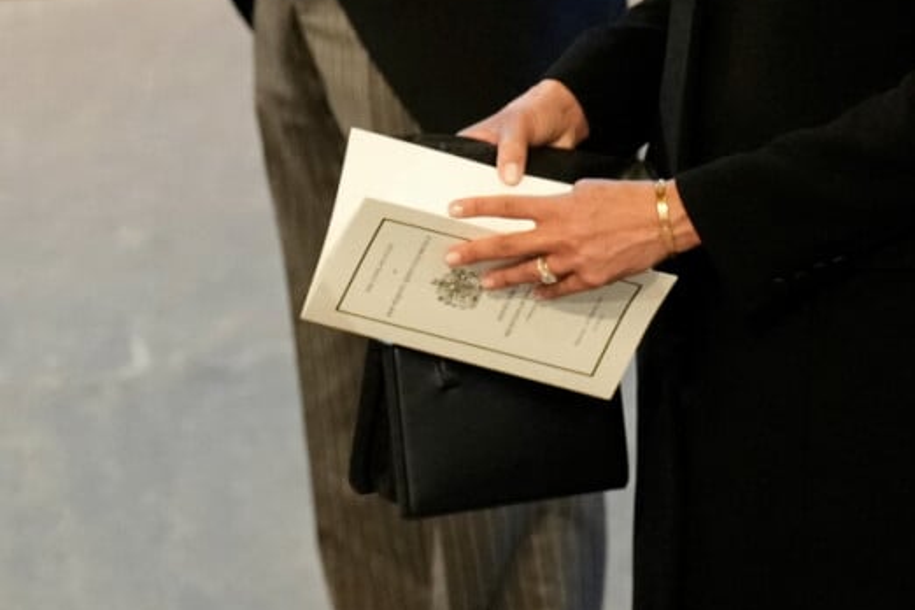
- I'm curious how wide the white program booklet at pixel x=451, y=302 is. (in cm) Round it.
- 13cm
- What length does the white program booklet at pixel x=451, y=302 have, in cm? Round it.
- 22cm
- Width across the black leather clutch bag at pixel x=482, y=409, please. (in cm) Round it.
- 20cm
